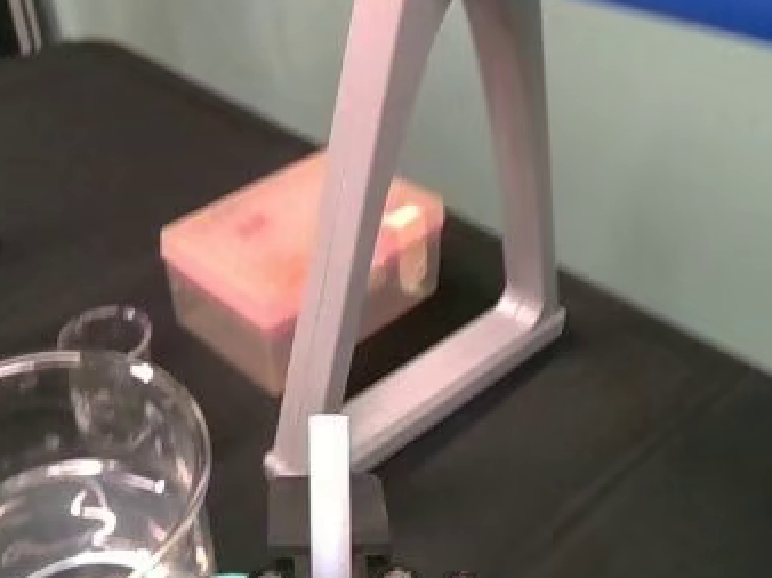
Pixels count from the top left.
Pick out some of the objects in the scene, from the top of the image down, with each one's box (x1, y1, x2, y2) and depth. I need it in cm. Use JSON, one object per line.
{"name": "pink lidded plastic box", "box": [160, 151, 445, 393], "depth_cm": 40.7}
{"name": "small clear glass", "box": [57, 304, 153, 361], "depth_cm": 39.7}

